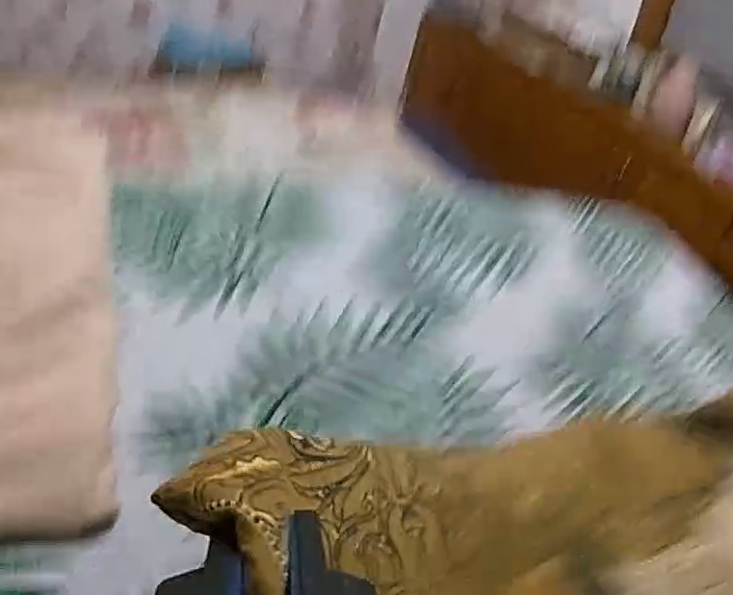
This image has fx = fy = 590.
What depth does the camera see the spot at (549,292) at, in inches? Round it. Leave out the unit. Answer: 16
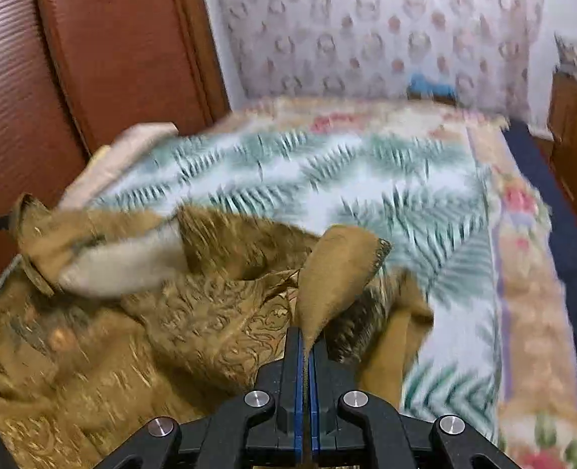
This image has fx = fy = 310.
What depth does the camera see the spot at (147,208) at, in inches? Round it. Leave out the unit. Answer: 15
